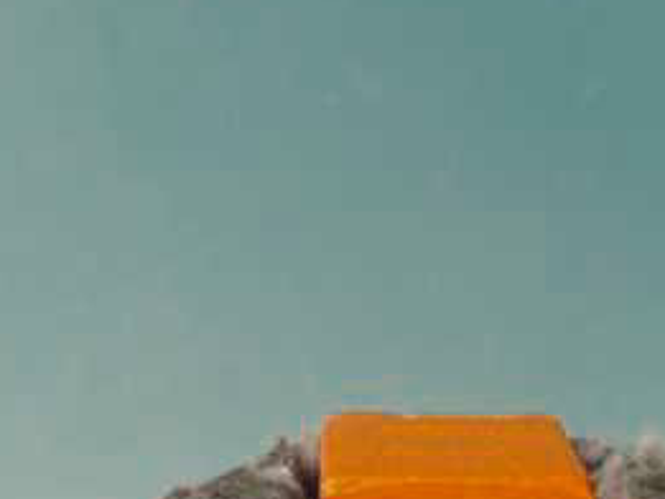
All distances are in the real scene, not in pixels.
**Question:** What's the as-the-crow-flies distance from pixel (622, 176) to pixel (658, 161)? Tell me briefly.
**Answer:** Roughly 8 millimeters in a straight line.

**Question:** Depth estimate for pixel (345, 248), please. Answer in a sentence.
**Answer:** That's 337 millimeters.

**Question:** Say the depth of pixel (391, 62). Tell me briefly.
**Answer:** Maybe 333 millimeters.

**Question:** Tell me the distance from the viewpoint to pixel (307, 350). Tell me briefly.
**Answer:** Around 339 millimeters.

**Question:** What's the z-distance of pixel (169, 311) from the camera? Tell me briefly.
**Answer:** 335 millimeters or so.

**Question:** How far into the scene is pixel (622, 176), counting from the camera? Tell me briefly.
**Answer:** Maybe 340 millimeters.

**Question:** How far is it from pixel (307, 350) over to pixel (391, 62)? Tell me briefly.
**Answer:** Around 60 millimeters.

